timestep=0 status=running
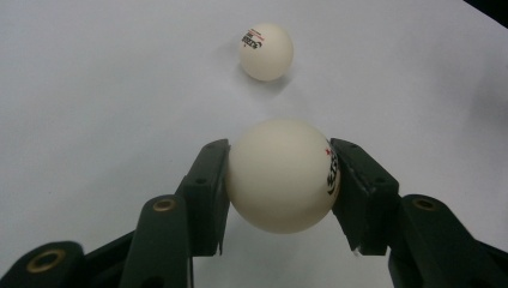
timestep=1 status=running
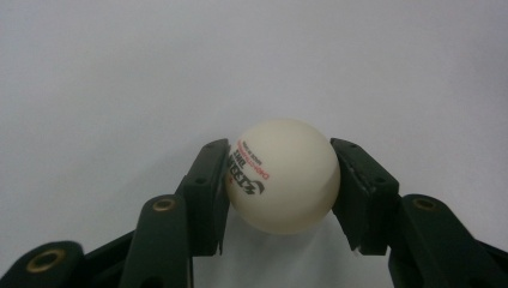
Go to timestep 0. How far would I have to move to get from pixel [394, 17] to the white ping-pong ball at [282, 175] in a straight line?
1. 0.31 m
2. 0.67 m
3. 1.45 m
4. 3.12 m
1
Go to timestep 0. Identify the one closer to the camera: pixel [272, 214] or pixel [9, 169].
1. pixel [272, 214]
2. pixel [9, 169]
1
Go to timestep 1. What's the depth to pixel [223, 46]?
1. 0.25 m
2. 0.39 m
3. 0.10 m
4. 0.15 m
4
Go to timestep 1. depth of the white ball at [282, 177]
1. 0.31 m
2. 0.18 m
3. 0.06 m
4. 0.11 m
3
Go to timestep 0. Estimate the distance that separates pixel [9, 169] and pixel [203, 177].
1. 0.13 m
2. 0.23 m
1
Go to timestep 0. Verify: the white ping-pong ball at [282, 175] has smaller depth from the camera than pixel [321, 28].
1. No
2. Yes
2
